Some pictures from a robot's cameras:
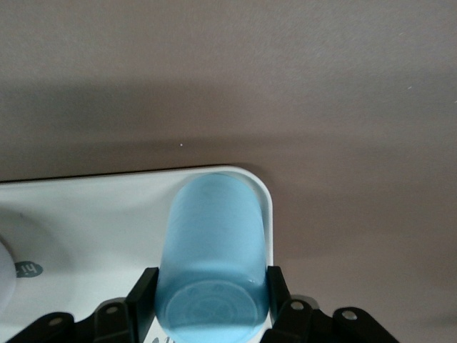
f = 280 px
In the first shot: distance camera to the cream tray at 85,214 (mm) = 212
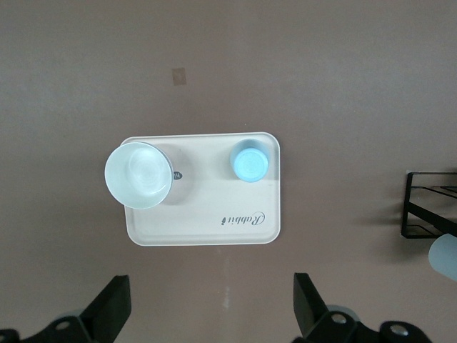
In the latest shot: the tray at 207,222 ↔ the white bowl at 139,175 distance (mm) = 161
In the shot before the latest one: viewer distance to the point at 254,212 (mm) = 181
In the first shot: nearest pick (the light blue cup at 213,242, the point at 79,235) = light blue cup at 213,242
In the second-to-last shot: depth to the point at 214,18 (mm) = 172
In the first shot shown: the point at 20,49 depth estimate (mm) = 172
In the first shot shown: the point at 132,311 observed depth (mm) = 118
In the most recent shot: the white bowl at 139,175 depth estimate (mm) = 522
